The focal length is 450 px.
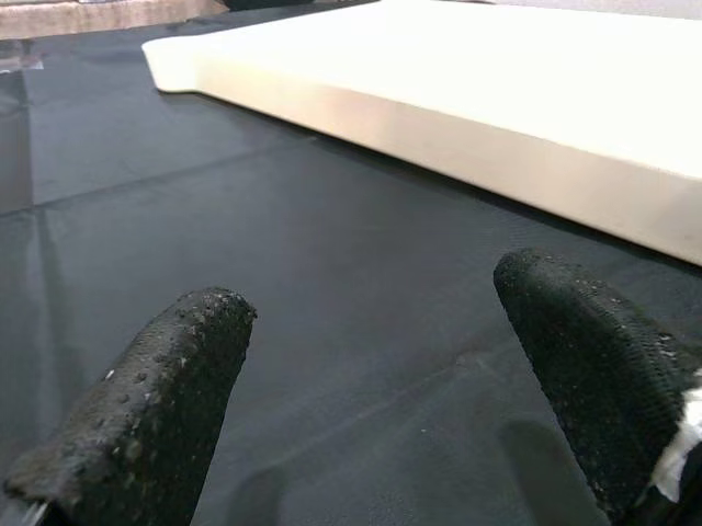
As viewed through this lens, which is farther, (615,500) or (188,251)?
(188,251)

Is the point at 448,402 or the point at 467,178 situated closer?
the point at 448,402

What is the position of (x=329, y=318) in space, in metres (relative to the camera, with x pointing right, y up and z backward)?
(-0.010, -0.025, -0.192)

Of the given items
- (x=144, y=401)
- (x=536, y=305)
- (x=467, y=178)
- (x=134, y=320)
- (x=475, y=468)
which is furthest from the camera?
(x=467, y=178)

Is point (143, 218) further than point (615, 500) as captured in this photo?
Yes

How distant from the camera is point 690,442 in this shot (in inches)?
2.09

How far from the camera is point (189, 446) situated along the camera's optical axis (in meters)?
0.07

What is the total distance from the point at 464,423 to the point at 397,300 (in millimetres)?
63

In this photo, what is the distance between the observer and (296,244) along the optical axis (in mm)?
232

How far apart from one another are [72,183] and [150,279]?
0.414ft

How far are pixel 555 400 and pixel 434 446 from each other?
0.243ft

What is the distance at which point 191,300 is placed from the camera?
8.5 cm

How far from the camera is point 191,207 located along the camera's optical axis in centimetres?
26.4

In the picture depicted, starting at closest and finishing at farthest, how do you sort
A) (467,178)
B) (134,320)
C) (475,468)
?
(475,468) < (134,320) < (467,178)

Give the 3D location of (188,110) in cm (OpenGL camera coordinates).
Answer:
(-14.0, 12.9, -37.8)

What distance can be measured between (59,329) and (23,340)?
0.01 meters

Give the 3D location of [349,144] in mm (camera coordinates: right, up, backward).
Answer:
(-2, 83, -313)

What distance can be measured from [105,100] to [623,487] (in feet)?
1.55

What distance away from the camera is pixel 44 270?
0.721 feet

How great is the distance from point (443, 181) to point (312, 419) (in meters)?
0.17

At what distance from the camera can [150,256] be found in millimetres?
229

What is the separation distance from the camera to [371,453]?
0.14 metres

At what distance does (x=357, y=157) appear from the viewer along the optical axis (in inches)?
11.76
